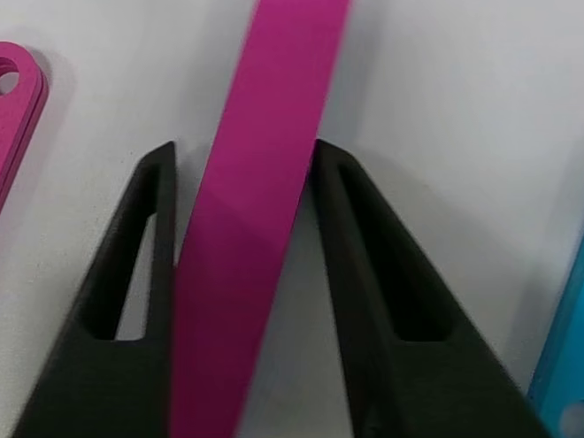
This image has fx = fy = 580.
Query: Check whether the distance from the camera to the pink strip at (262, 158) exceeds 30 cm.
Result: No.
Query: Check whether the distance from the camera to pixel (234, 392) exceeds 5 cm.
Result: Yes.
Query: Check whether the distance from the camera to pixel (299, 414) exceeds 6 cm.
Result: Yes.
Query: Check whether the distance from the camera to pixel (295, 200) exceeds 17 cm.
Result: No.
Query: Check whether the distance from the camera to pixel (43, 185) exceeds 5 cm.
Result: Yes.
Query: Check whether the distance from the camera to pixel (77, 156) exceeds 20 cm.
Result: No.
Query: Say the depth of pixel (103, 61).
Result: 12 cm.
Query: Length of the straight line joining the pink strip at (262, 158) and pixel (43, 185)?
Result: 5 cm.
